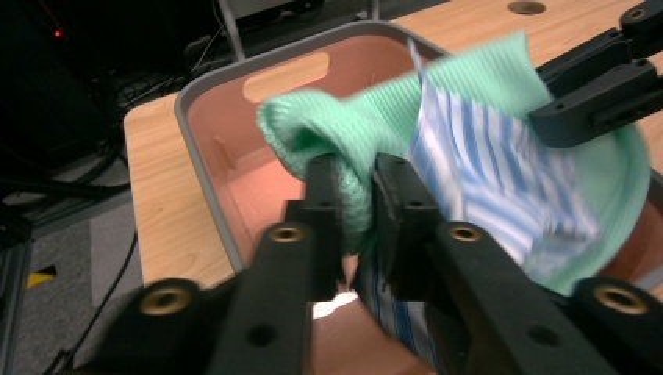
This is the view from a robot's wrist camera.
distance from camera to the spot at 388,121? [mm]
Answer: 131 mm
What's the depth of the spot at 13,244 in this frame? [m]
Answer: 1.115 m
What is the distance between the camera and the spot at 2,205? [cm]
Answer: 110.7 cm
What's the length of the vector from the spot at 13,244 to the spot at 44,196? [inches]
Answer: 8.8 in
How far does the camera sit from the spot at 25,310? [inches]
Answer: 39.4 in
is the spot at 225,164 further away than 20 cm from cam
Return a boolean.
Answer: True
